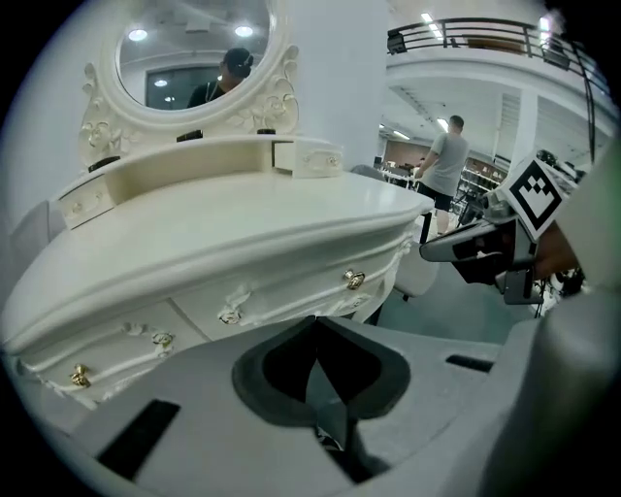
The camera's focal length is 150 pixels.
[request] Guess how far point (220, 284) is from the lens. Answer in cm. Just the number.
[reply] 10.4
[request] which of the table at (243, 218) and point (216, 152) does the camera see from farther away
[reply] point (216, 152)
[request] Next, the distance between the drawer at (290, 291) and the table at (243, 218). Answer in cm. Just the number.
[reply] 9.1
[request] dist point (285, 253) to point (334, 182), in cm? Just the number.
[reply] 23.3
